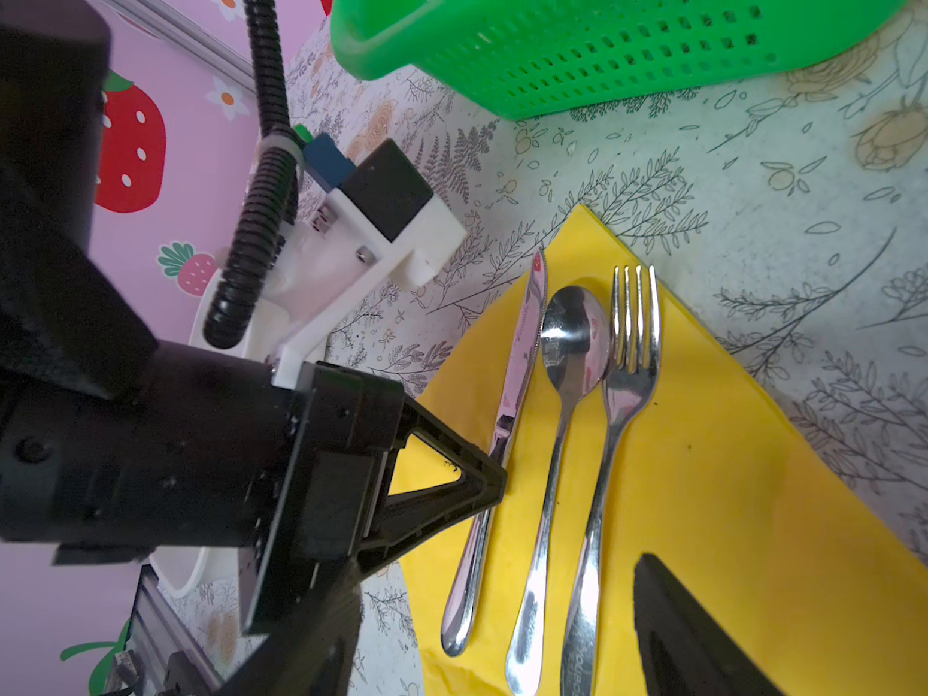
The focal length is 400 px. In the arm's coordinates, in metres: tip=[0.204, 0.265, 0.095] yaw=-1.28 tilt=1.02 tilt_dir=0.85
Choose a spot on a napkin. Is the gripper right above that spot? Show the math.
Napkin: at (725, 498)
Going straight down, the gripper lands at: (630, 549)
Offset right in the image ≈ 0.035 m
Offset up in the image ≈ 0.017 m
Image right, in the arm's axes = (cos(yaw), sin(yaw)) = (cos(-1.28), sin(-1.28)) = (0.287, -0.958)
Image up, in the arm's axes = (-sin(yaw), cos(yaw)) = (0.958, 0.287)
Move = offset right × image right + offset up × image up = 0.035 × (0.287, -0.958) + 0.017 × (0.958, 0.287) = (0.026, -0.029) m
Goal = tip + move = (0.204, 0.265) + (0.026, -0.029) = (0.230, 0.236) m
Distance to move = √(0.026² + (-0.029)²) = 0.039 m
Lined up (within 0.02 m)? 0.039 ≥ 0.02, so no
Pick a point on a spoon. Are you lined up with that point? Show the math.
Spoon: at (577, 330)
Going straight down, the gripper lands at: (630, 549)
Offset right in the image ≈ -0.006 m
Offset up in the image ≈ 0.079 m
Image right, in the arm's axes = (cos(yaw), sin(yaw)) = (cos(-1.28), sin(-1.28)) = (0.287, -0.958)
Image up, in the arm's axes = (-sin(yaw), cos(yaw)) = (0.958, 0.287)
Move = offset right × image right + offset up × image up = -0.006 × (0.287, -0.958) + 0.079 × (0.958, 0.287) = (0.074, 0.028) m
Goal = tip + move = (0.204, 0.265) + (0.074, 0.028) = (0.278, 0.293) m
Distance to move = √(0.074² + 0.028²) = 0.079 m
Lined up (within 0.02 m)? 0.079 ≥ 0.02, so no
